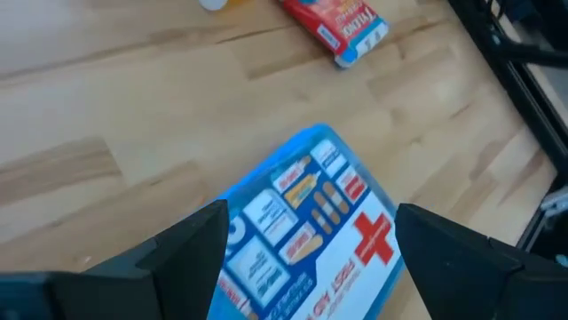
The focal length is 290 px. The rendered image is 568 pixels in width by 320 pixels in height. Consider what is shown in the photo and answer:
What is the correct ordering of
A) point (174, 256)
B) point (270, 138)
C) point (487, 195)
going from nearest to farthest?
point (174, 256) < point (270, 138) < point (487, 195)

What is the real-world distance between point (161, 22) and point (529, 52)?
0.544 m

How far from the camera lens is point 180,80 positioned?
0.235 meters

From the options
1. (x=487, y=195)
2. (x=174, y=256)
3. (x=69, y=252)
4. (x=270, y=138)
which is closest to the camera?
(x=174, y=256)

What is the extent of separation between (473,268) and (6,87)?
262 mm

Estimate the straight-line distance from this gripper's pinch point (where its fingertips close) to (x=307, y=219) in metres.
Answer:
0.110

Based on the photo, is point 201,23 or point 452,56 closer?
point 201,23

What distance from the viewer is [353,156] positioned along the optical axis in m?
0.256

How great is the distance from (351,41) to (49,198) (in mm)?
287

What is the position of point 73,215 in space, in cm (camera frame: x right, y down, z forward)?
(-13.5, 3.3, 18.0)

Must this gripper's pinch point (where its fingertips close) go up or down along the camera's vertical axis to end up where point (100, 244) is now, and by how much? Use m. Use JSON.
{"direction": "down", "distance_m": 0.033}

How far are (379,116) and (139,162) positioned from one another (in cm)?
25.3

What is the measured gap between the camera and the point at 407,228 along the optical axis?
0.096 m

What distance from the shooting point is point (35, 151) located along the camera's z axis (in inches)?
7.09

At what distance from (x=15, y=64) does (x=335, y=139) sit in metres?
0.234

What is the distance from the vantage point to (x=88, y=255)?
0.584 feet

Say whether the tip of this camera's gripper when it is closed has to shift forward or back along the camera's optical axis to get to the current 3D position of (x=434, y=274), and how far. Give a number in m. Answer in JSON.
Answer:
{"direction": "back", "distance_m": 0.027}

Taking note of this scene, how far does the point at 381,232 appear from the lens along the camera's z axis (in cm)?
24.3

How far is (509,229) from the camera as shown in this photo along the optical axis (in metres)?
0.389

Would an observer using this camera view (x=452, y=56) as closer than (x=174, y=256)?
No

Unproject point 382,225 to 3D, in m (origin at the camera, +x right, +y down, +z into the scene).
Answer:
(0.082, 0.053, 0.246)

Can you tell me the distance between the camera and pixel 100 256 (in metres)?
0.181

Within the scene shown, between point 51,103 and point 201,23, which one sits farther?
point 201,23

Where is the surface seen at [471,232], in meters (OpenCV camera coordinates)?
(0.052, 0.019, 0.079)

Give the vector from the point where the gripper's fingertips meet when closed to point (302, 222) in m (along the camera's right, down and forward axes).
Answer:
(0.002, 0.025, 0.105)

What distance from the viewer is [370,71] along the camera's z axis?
1.136 ft

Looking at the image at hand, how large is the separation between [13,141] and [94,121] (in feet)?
0.146
